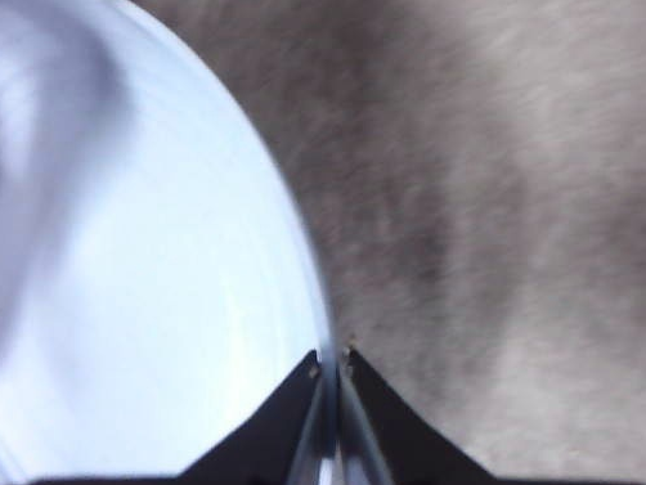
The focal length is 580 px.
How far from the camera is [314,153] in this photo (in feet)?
0.69

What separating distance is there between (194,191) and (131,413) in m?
0.07

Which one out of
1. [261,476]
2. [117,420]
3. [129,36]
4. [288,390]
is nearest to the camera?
[261,476]

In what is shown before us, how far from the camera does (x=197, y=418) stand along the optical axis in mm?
169

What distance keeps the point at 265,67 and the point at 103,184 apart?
0.08 metres

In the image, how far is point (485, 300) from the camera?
0.571 ft

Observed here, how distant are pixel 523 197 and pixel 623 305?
40mm

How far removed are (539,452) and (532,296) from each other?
0.146 feet

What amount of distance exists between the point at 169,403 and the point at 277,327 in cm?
4.7

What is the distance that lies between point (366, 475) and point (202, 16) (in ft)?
0.67

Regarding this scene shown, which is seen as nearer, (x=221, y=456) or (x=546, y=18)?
(x=221, y=456)

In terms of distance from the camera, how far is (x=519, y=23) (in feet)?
0.56

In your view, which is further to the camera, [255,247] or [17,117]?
[17,117]

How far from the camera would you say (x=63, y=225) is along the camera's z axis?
0.613ft

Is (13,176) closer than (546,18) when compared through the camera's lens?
No

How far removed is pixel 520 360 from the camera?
168mm

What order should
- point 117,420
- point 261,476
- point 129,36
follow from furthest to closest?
point 117,420 > point 129,36 > point 261,476

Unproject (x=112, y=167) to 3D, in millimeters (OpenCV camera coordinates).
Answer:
(-62, -22, 174)

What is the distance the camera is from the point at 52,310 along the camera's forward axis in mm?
193

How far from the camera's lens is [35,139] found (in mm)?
184

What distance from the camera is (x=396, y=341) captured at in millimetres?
190

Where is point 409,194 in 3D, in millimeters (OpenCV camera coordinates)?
(28, -16, 188)

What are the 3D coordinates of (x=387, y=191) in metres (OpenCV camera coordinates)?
(0.022, -0.017, 0.193)
